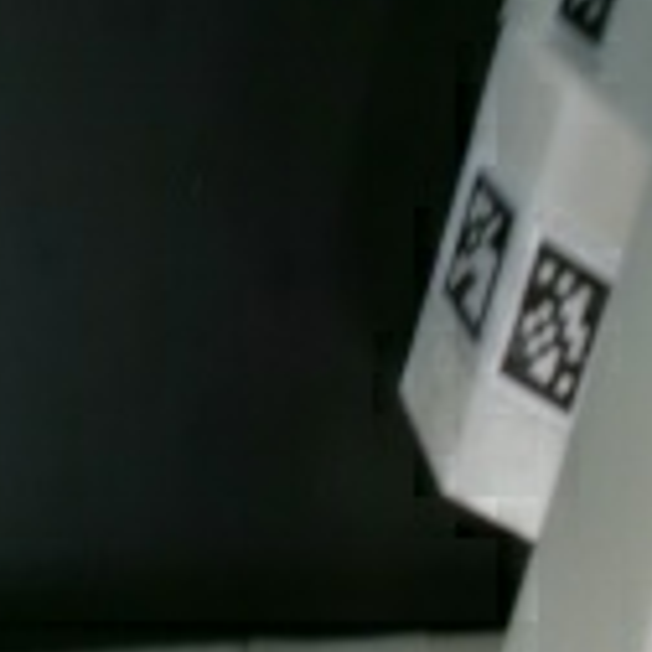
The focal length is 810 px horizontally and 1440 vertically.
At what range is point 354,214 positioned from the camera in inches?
8.35

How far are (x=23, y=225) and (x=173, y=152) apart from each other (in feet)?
0.129

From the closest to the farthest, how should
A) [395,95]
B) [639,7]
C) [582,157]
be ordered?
[639,7], [582,157], [395,95]

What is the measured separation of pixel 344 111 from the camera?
0.206m

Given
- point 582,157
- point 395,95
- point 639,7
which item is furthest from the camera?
point 395,95

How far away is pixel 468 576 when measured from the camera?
0.787 ft

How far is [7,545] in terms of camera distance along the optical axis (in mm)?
219

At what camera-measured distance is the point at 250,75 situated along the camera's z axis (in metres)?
0.201

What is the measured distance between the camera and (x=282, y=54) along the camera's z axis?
0.201 meters

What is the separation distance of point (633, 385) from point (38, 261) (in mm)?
140

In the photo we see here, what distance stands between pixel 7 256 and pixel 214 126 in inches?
2.20

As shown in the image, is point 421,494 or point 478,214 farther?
point 421,494

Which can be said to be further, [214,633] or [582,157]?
[214,633]

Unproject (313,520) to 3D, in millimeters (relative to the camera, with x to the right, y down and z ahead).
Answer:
(-4, 31, 230)

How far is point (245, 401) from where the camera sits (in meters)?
0.219

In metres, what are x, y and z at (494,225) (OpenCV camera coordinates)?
(0.039, -0.013, 0.197)

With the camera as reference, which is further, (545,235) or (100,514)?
(100,514)

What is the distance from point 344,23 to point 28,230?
84mm

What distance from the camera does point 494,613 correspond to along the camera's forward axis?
0.244 m

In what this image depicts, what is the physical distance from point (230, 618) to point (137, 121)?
85mm

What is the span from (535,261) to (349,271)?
0.050m

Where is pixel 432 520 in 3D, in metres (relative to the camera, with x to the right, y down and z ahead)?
(0.030, 0.031, 0.234)

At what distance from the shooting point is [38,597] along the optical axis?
0.733ft
